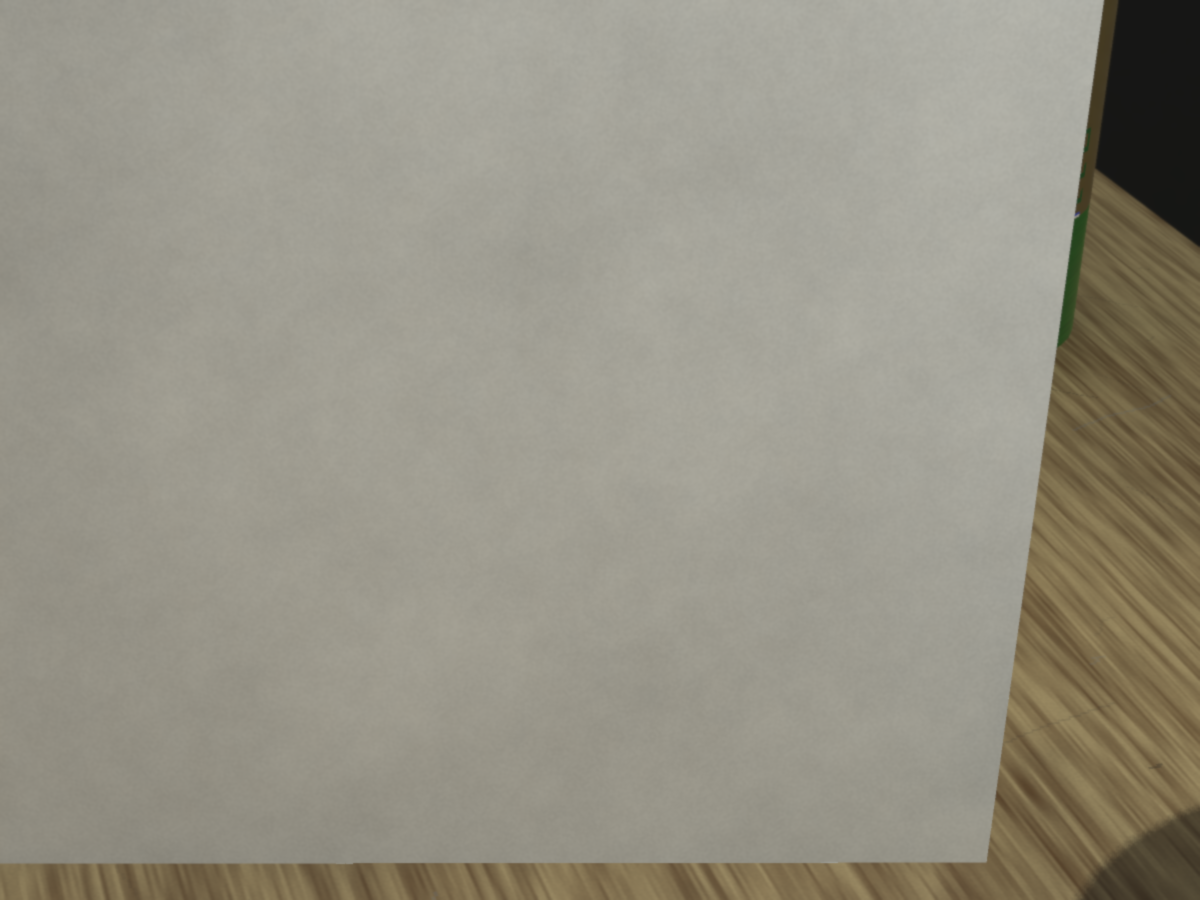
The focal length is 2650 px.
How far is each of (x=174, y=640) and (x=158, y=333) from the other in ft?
0.207

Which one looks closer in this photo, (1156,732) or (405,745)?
(405,745)

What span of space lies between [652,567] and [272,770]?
0.085 metres

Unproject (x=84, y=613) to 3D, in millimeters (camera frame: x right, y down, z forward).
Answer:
(-96, 30, 494)

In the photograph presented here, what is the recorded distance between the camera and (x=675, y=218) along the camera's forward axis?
0.467 metres

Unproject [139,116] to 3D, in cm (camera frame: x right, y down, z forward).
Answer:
(-7.8, -5.7, 45.2)

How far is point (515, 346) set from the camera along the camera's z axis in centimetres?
47.6

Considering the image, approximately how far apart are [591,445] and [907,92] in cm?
8.6

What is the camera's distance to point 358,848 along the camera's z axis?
52.2cm

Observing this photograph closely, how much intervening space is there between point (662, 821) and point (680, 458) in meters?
0.080

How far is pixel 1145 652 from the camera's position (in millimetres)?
612

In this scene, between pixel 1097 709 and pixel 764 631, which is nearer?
pixel 764 631

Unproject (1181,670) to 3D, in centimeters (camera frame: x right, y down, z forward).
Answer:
(13.3, 5.0, 60.6)

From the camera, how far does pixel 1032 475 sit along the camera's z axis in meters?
0.495

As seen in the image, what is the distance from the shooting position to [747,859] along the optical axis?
20.85 inches

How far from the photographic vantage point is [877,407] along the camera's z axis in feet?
1.596

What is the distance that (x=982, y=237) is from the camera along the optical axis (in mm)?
473

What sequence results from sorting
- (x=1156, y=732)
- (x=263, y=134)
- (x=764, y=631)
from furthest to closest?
1. (x=1156, y=732)
2. (x=764, y=631)
3. (x=263, y=134)

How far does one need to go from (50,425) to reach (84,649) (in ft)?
0.154

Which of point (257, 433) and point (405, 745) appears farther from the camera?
point (405, 745)

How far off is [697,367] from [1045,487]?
22.8 centimetres

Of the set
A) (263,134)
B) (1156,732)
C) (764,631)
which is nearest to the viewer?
(263,134)

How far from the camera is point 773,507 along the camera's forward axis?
0.494m
